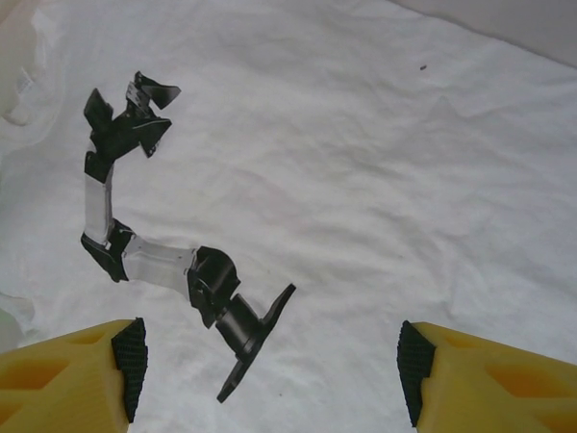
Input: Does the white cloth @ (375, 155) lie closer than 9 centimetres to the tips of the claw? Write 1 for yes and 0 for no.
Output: 0
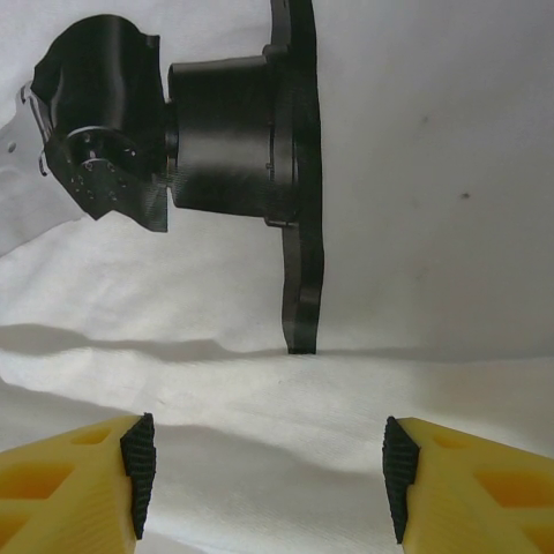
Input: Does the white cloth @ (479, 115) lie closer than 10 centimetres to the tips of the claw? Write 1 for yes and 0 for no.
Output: 1
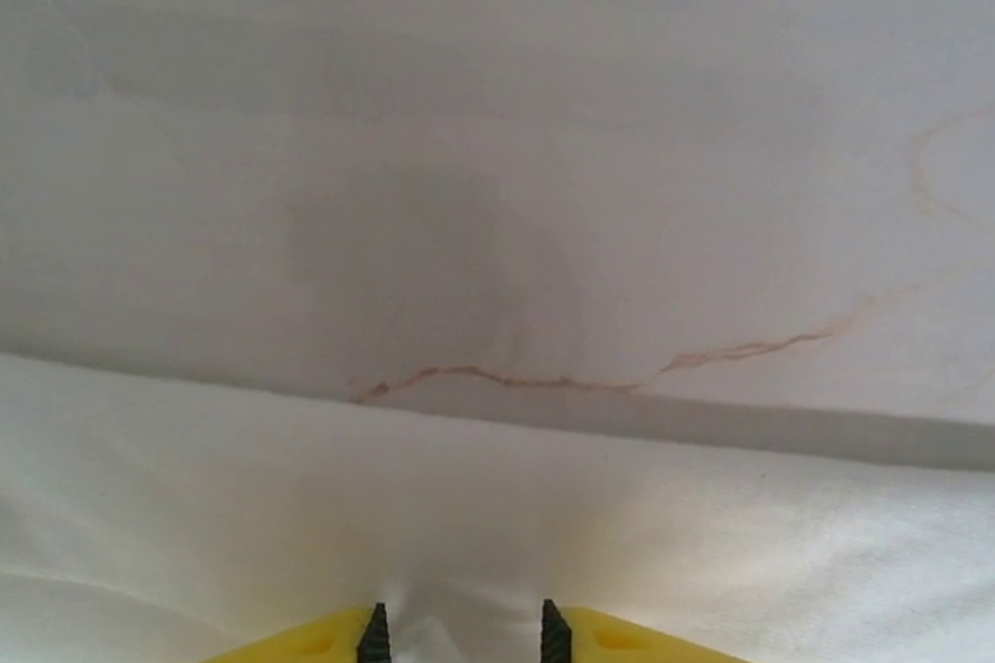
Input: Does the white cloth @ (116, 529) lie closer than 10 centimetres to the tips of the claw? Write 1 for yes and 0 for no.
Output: 1
